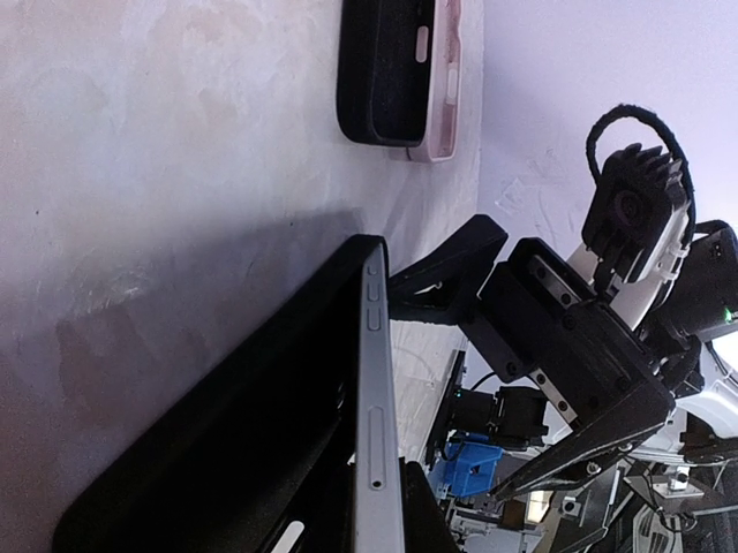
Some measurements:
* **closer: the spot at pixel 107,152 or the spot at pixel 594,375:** The spot at pixel 107,152.
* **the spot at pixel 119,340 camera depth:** 2.5 inches.
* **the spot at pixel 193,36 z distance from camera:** 2.5 inches.
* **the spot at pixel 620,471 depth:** 26.6 inches.
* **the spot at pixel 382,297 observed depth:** 4.5 inches.
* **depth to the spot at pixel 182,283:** 3.0 inches.
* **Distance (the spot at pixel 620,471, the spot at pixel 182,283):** 36.2 inches.
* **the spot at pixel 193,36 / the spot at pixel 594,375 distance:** 7.8 inches.
